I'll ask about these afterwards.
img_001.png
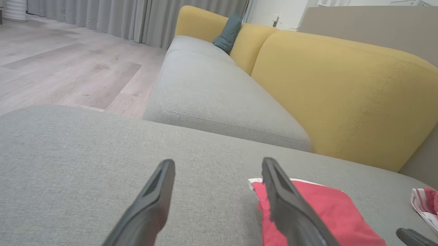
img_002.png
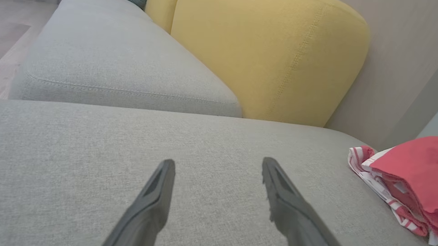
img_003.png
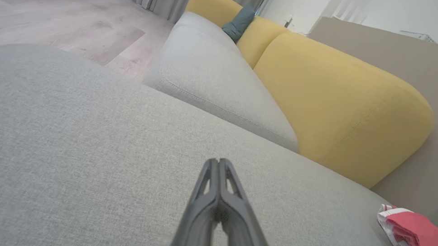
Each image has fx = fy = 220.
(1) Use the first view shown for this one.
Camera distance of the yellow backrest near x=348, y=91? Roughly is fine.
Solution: Approx. 72cm
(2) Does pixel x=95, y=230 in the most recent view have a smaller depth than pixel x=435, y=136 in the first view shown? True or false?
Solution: True
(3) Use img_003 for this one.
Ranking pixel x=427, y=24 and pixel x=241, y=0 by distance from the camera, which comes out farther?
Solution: Pixel x=241, y=0
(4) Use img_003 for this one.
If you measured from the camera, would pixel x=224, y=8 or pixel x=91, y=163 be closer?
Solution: Pixel x=91, y=163
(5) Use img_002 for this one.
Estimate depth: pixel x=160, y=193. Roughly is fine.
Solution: Approx. 8cm
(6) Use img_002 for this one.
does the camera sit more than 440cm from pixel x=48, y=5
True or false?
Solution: False
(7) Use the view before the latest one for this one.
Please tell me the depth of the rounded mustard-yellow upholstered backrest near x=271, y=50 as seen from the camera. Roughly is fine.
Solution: Approx. 67cm
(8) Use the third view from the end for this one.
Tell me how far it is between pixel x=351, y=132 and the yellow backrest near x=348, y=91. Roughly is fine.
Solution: Approx. 13cm
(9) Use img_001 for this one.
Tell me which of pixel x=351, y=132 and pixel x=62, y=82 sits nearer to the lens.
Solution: Pixel x=351, y=132
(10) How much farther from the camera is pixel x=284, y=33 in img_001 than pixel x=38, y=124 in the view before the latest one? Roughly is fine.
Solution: 118cm
